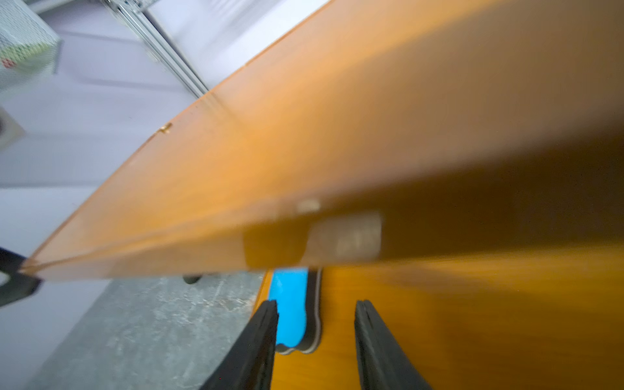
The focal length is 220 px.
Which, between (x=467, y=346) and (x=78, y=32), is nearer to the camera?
(x=467, y=346)

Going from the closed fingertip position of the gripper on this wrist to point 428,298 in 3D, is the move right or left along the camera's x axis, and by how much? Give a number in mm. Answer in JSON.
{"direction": "right", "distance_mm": 66}

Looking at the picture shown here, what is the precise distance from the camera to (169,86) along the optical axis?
0.553m

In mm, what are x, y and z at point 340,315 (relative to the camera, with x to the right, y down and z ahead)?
(19, 80, 148)

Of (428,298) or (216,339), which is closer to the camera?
(428,298)

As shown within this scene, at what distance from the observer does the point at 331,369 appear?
13.1cm

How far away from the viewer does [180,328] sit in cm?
23.8

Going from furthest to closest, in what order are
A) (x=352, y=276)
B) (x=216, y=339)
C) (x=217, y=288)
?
1. (x=217, y=288)
2. (x=216, y=339)
3. (x=352, y=276)

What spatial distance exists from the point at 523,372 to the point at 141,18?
76.0 cm

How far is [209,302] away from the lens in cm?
23.9

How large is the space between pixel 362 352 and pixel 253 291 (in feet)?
0.504

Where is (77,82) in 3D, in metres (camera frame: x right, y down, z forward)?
(-0.470, -0.197, 0.433)

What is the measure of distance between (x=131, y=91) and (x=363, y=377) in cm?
65.8

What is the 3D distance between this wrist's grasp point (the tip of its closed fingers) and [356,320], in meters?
0.019

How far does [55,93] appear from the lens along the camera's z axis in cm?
41.0

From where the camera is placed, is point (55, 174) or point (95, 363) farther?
point (55, 174)

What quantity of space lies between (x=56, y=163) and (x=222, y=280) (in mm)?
426

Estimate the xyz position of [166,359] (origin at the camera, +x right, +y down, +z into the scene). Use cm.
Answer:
(-14.9, 16.0, 22.1)

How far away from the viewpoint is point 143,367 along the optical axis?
23.2cm

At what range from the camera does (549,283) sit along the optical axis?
0.105 m

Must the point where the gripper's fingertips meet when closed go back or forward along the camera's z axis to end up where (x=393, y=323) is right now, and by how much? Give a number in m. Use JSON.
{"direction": "forward", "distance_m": 0.034}

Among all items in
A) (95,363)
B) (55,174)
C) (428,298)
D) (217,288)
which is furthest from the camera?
(55,174)

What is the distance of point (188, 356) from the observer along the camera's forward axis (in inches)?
8.20

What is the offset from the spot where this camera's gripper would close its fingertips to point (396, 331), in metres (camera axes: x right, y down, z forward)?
(0.047, 0.025, 0.031)

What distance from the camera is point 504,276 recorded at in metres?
0.116

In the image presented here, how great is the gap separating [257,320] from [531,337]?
120 mm
